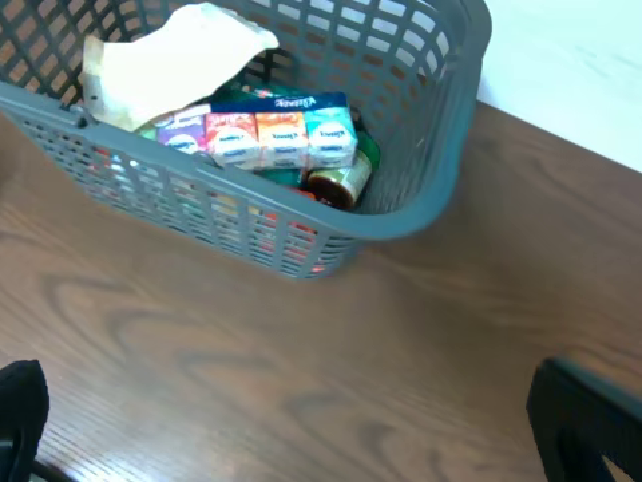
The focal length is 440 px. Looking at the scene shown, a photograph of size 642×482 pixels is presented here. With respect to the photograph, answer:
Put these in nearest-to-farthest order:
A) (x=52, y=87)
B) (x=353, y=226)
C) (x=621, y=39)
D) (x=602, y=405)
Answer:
(x=602, y=405) → (x=353, y=226) → (x=52, y=87) → (x=621, y=39)

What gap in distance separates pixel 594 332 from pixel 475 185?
0.836 feet

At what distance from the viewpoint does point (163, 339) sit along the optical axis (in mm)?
518

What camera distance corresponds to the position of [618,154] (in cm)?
72.0

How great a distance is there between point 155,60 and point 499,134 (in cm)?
53.4

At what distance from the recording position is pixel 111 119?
0.48 metres

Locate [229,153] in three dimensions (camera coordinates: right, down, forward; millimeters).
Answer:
(-99, -94, 459)

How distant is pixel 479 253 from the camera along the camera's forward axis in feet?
2.05

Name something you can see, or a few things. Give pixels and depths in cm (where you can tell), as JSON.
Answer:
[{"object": "container", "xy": [205, 221]}, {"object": "round brown jar", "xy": [344, 181], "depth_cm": 52.3}, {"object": "boxes", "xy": [265, 134], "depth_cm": 46.6}]

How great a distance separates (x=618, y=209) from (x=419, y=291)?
0.36 m

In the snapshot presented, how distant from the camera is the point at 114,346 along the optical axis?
1.661 ft

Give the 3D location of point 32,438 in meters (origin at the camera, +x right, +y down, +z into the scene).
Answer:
(-0.065, 0.044, 0.092)

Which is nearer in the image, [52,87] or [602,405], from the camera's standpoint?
[602,405]

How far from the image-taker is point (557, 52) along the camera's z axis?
2.056ft

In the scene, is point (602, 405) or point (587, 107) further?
point (587, 107)

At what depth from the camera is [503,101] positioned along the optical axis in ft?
2.38

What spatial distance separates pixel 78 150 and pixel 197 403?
0.30 metres

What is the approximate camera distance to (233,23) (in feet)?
1.52
